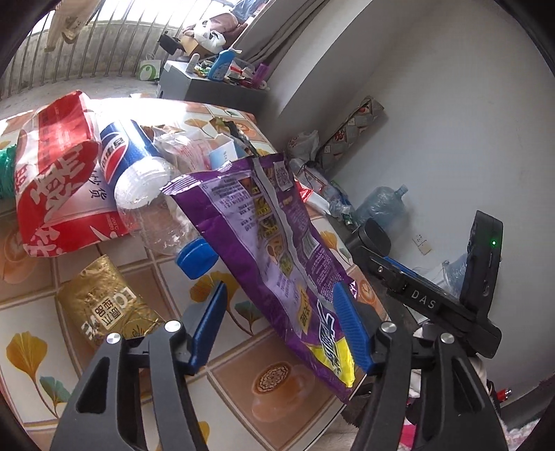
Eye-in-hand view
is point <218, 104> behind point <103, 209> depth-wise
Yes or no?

yes

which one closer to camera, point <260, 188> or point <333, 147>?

Point <260, 188> is nearer the lens.

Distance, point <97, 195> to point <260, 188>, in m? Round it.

Best guess: 0.15 metres.

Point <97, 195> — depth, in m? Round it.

I'd say 0.14 metres.

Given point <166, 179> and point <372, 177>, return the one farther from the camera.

My answer is point <372, 177>.

